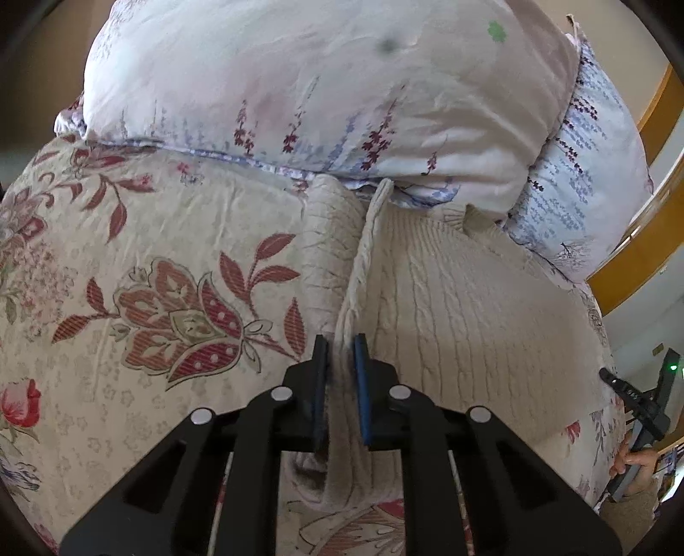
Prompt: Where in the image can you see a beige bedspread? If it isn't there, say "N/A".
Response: [171, 223]

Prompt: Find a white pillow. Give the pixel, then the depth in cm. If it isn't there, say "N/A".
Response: [299, 86], 14.1cm

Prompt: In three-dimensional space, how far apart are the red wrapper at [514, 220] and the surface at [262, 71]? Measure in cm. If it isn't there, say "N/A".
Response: N/A

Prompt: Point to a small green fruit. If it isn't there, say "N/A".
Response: N/A

